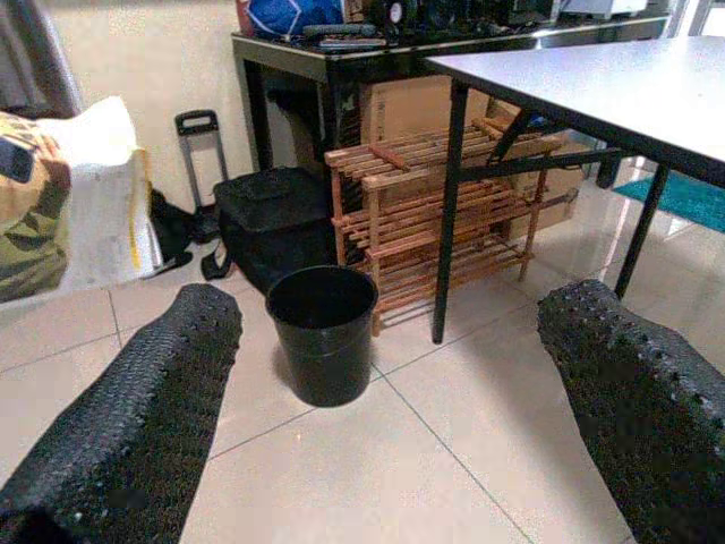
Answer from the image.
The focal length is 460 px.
The z-distance from the camera to the spot at (305, 416) is 97.6 centimeters.
The distance between the lens and the spot at (442, 45) is 116.3 centimeters.
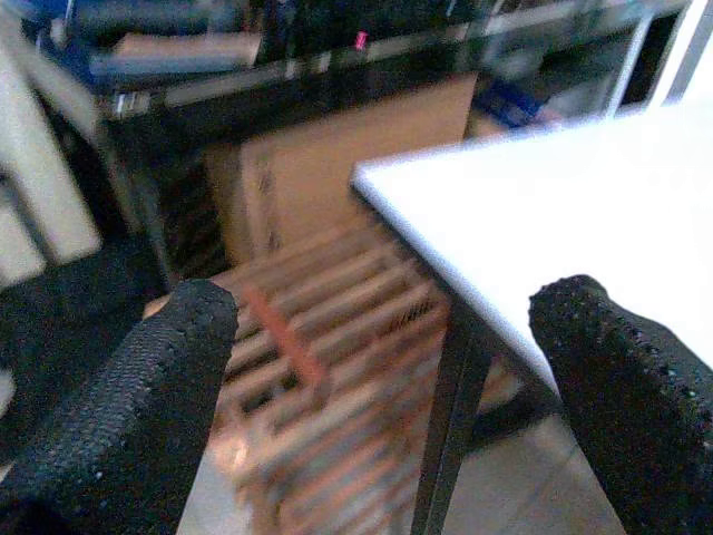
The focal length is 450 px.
The z-distance from the camera to the spot at (144, 55) is 43.8 centimeters.
The distance between the lens and the spot at (279, 320) is 46.9 centimeters.
